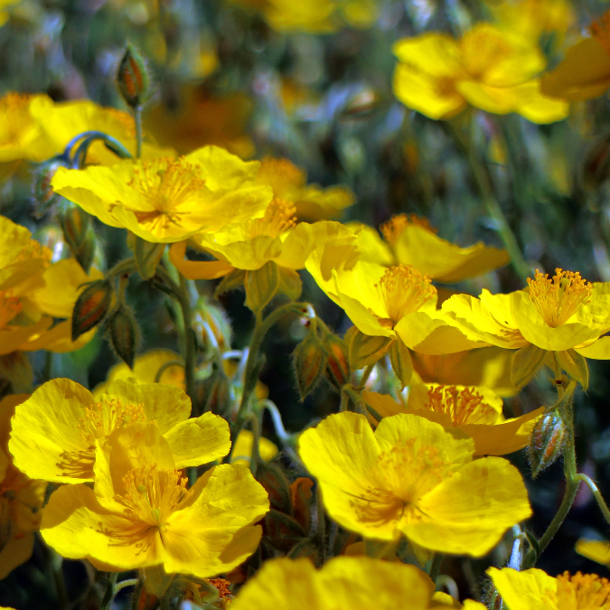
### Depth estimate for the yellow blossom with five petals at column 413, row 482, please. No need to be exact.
Approximately 6 in

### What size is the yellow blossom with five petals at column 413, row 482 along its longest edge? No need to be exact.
Approximately 1 in

